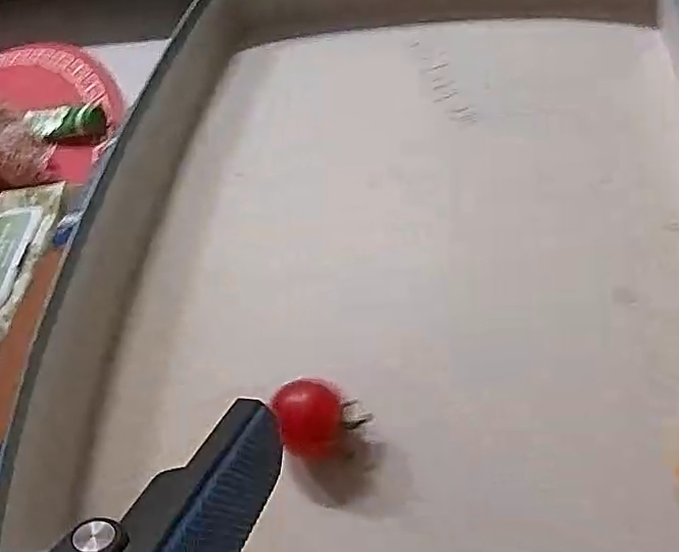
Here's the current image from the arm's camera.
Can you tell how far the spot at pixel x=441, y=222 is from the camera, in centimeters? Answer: 20.6 cm
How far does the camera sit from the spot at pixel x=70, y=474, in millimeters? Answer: 185 mm
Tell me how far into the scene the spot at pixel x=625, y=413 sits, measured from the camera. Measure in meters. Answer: 0.156 m
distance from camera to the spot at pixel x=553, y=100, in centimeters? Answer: 22.3 cm
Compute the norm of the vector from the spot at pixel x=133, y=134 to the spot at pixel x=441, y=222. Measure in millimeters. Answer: 123 mm
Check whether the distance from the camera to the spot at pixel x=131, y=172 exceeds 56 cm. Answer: nope
